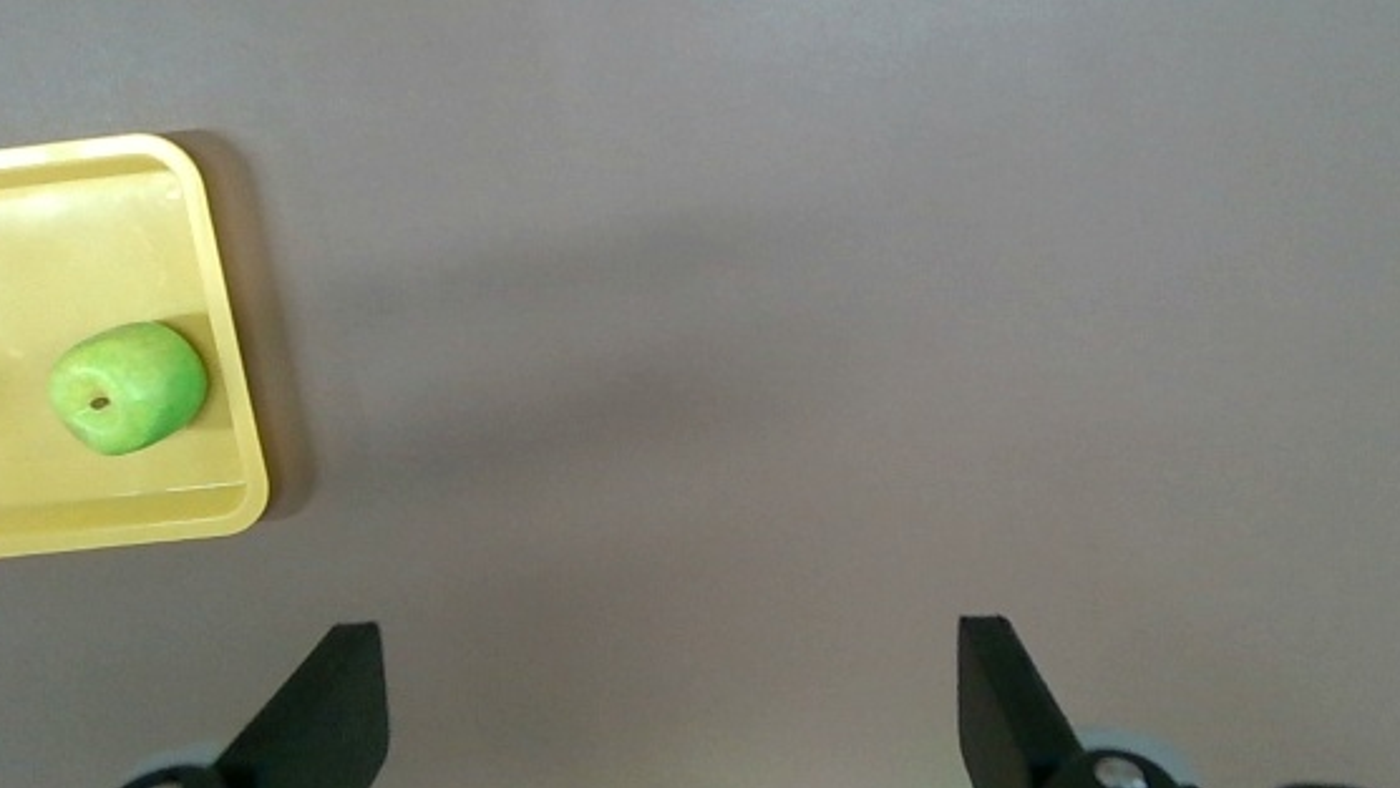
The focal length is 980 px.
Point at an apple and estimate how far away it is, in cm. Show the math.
Location: (132, 386)
Opposite edges: (101, 332), (157, 442)
Apparent size = √((157 - 101)² + (442 - 332)²) = 123 px
Actual size ≈ 7.5 cm
Depth = focal length · actual size / apparent size = 980 · 7.5 / 123 = 59.8 cm
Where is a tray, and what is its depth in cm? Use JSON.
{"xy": [23, 192], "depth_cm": 61.8}
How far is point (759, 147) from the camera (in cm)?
60.1
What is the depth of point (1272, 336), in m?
0.614
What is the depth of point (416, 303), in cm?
62.8
